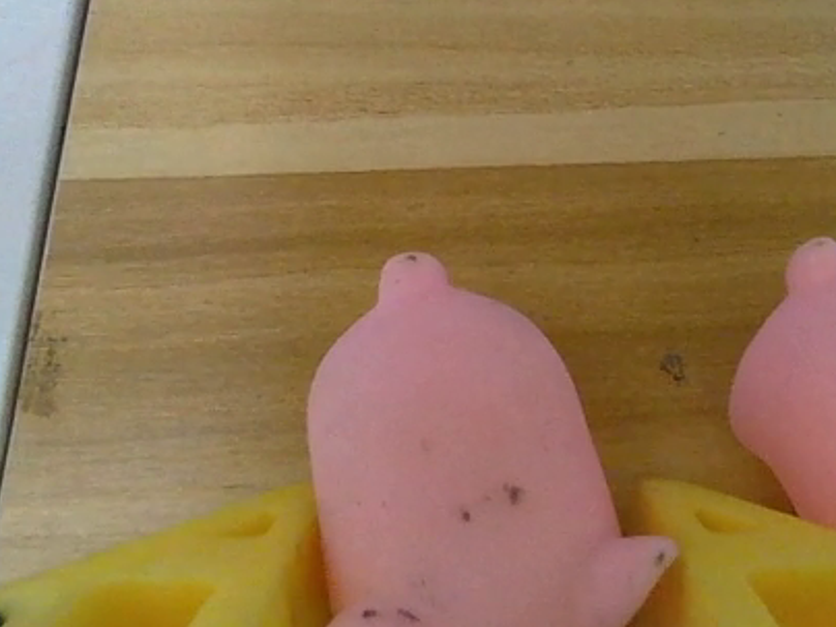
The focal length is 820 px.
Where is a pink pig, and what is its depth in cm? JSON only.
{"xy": [485, 578], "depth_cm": 6.9}
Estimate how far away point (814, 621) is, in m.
0.07
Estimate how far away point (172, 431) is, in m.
0.10
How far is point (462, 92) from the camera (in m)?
0.12
